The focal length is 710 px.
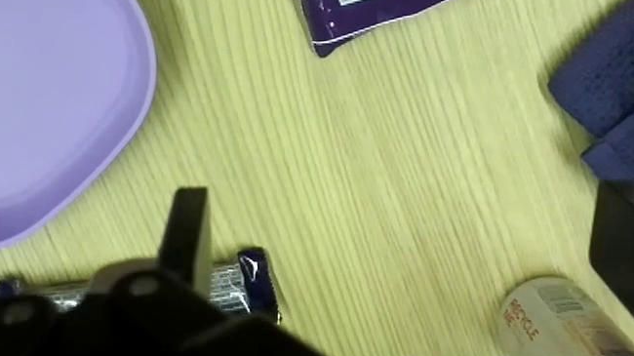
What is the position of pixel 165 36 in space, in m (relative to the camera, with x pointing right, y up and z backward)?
(-0.083, 0.077, -0.380)

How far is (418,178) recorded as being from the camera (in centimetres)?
41.0

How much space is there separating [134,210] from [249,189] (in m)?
0.068

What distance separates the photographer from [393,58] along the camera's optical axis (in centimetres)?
39.1

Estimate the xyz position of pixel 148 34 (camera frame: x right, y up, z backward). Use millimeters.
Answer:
(-84, 72, -348)

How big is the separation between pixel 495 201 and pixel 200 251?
312 mm

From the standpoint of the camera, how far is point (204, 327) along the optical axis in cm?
10.1

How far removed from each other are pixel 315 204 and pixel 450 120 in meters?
0.089

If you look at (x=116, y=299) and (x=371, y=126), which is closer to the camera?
(x=116, y=299)

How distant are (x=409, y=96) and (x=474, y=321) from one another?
142mm

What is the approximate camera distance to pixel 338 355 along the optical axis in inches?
17.25

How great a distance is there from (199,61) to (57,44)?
78mm

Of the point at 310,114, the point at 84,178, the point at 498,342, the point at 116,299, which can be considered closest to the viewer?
the point at 116,299

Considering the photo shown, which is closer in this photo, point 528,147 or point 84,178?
point 84,178

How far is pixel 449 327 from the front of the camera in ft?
1.432

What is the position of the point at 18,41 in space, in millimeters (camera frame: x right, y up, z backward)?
(-163, 74, -374)

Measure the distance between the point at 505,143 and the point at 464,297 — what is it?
0.095 meters

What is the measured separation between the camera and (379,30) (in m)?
0.386

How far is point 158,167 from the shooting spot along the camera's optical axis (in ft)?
1.312

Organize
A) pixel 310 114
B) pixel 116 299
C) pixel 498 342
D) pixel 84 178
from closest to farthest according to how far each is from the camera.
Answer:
pixel 116 299, pixel 84 178, pixel 310 114, pixel 498 342

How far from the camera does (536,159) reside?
0.411 m

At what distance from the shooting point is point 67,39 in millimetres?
375
